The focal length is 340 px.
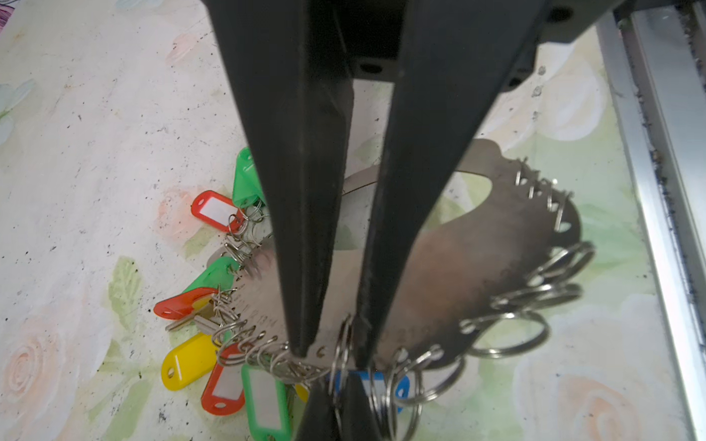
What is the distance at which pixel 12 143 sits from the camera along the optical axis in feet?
1.136

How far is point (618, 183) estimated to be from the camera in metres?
0.179

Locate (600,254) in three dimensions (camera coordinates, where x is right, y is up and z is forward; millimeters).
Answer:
(119, -15, 171)

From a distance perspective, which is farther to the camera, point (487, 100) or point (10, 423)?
point (10, 423)

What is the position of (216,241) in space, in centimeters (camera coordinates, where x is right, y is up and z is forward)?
(-9.5, -1.3, 23.1)

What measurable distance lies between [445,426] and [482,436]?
0.015 metres

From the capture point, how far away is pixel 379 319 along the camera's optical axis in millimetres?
72

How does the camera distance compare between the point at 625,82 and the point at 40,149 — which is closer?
the point at 625,82

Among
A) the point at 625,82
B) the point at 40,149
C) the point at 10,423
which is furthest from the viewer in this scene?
the point at 40,149

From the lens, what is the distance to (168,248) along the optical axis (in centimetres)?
24.0

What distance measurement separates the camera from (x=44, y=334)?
24.3 centimetres

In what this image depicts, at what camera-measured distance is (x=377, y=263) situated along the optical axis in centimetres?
6.6

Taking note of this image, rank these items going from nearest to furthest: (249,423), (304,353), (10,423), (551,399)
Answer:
1. (304,353)
2. (551,399)
3. (249,423)
4. (10,423)

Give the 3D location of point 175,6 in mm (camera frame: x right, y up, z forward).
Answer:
(-195, 219, 352)

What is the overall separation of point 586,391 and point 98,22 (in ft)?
1.825

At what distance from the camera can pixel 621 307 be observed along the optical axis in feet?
0.530

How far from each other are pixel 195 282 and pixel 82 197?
0.560 feet

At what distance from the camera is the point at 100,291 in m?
0.244

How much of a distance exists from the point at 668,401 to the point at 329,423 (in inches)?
5.99

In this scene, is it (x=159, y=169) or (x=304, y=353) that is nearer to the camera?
(x=304, y=353)

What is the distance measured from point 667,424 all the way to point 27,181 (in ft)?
1.597

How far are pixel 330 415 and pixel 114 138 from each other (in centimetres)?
32.8

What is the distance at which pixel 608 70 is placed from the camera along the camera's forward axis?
202 mm
